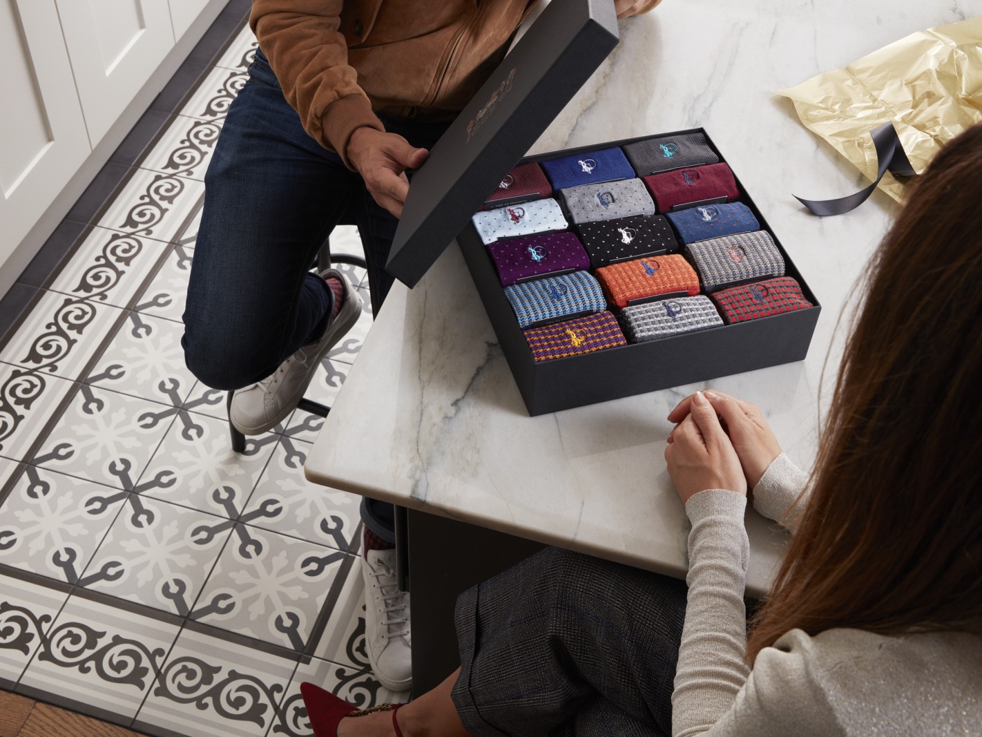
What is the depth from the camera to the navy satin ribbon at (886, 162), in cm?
112.6
